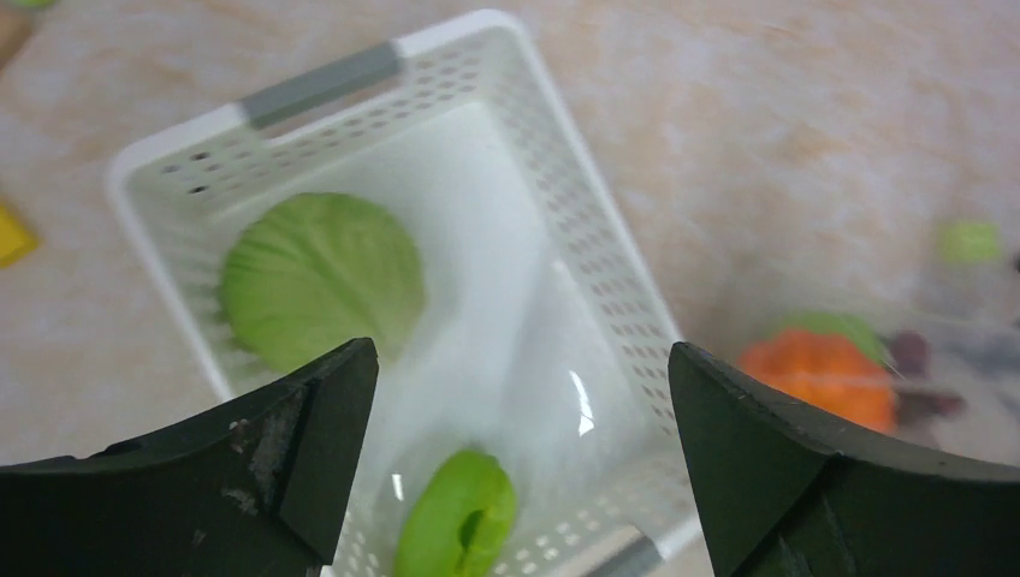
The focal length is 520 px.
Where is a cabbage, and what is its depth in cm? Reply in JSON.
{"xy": [324, 283], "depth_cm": 23.9}
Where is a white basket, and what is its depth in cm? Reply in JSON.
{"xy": [529, 372], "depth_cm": 34.2}
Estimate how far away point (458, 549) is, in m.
0.278
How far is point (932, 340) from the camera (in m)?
0.419
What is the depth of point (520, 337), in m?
0.342
